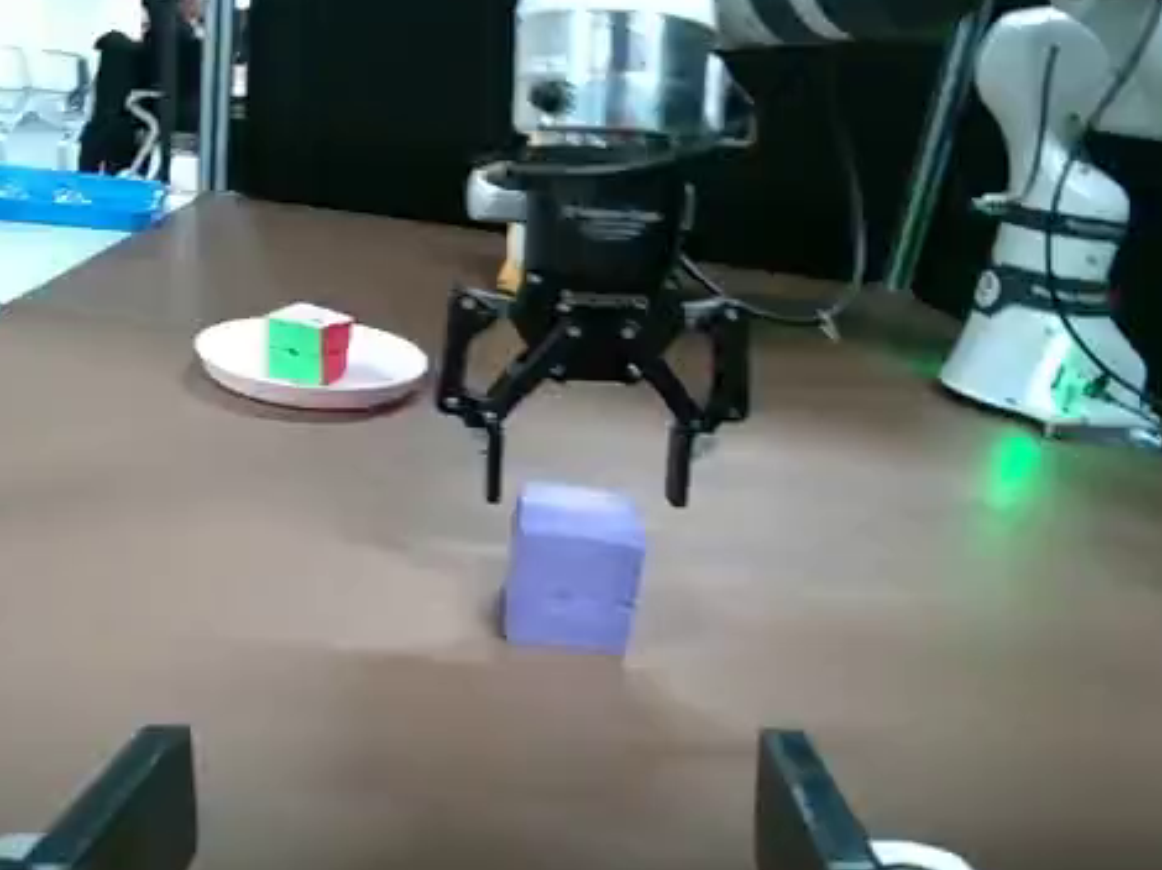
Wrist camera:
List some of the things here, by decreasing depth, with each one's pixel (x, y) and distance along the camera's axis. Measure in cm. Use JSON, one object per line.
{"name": "wine glass", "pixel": [60, 80], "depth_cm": 129.9}
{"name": "white plate", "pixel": [381, 369], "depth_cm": 78.7}
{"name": "red and green cube", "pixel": [307, 344], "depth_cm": 73.0}
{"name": "purple block", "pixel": [577, 552], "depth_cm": 44.6}

